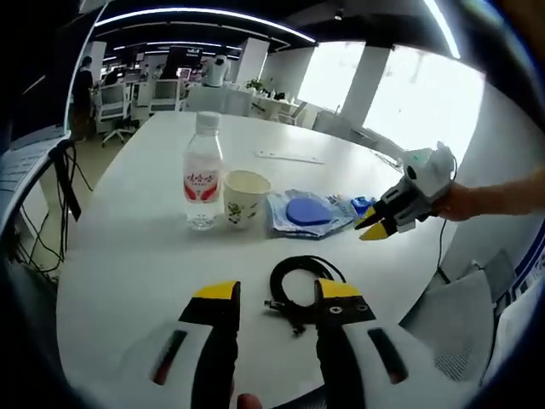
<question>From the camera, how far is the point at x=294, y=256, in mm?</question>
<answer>282 mm</answer>
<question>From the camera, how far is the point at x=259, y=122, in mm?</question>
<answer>982 mm</answer>
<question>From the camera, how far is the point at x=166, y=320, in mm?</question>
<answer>141 mm</answer>
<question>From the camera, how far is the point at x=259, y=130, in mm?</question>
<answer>827 mm</answer>
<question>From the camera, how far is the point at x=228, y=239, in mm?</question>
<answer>271 mm</answer>
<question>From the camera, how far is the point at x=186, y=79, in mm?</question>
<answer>2323 mm</answer>
